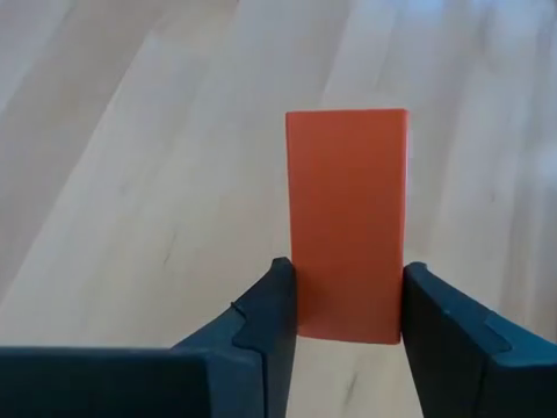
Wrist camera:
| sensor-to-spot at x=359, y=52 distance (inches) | 14 |
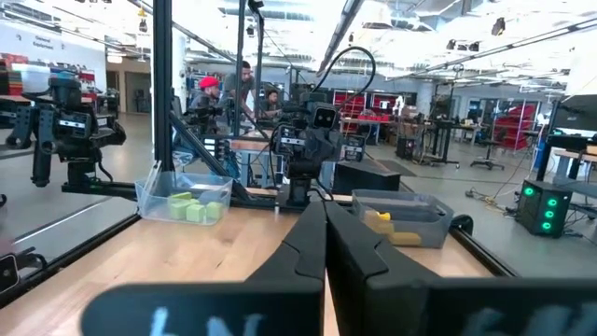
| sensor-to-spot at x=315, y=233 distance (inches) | 3 |
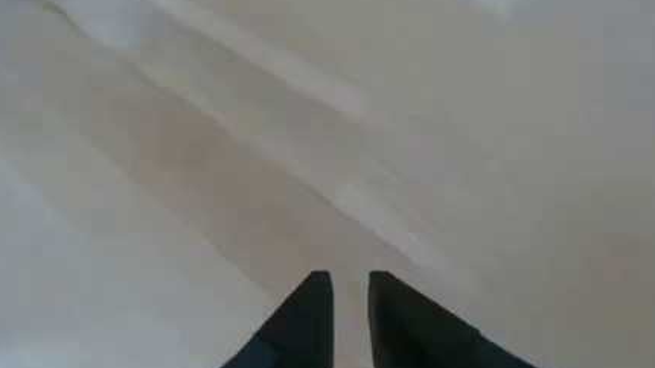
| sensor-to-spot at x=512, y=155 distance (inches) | 7 |
